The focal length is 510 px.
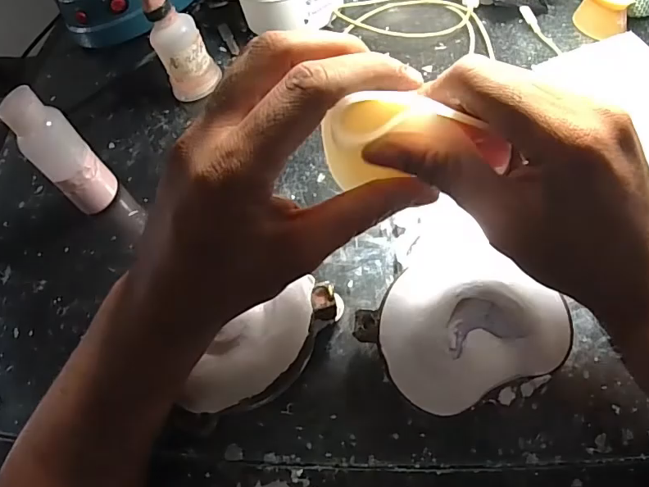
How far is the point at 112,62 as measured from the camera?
0.47 m

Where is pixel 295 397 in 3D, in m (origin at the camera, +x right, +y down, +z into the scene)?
(-0.018, 0.088, 0.284)

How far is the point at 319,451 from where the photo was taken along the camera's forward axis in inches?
10.55

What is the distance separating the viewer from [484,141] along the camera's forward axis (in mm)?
198

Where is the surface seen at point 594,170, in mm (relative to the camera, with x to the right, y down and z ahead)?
(92, -29, 158)

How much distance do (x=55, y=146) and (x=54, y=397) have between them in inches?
7.00

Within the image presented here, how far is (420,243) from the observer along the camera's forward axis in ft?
1.00

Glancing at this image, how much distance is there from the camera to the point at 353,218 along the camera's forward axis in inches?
8.26

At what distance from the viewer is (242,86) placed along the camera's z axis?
0.579ft

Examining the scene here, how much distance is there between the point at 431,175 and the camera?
0.635 feet

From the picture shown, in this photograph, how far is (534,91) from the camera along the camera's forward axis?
165 millimetres

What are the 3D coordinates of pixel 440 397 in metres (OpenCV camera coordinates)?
(0.059, 0.078, 0.243)

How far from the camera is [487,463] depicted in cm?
24.9

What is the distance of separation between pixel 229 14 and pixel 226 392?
14.11 inches
